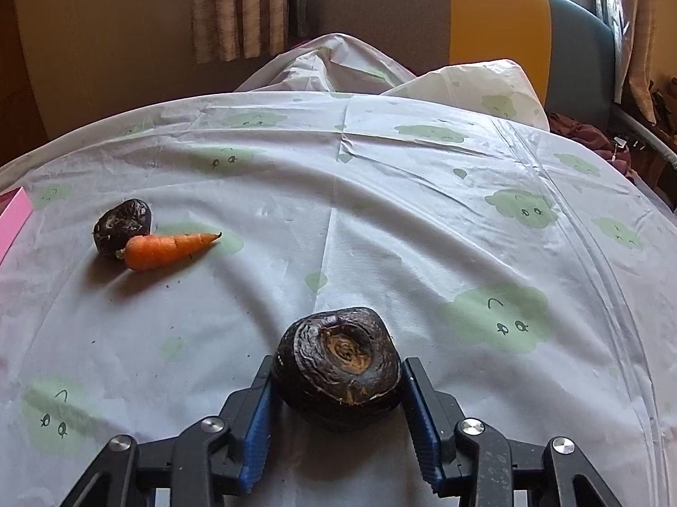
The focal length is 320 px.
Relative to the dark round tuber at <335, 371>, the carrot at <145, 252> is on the left in the image.
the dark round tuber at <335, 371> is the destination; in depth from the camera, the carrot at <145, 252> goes closer
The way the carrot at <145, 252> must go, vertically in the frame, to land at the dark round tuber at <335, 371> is down.
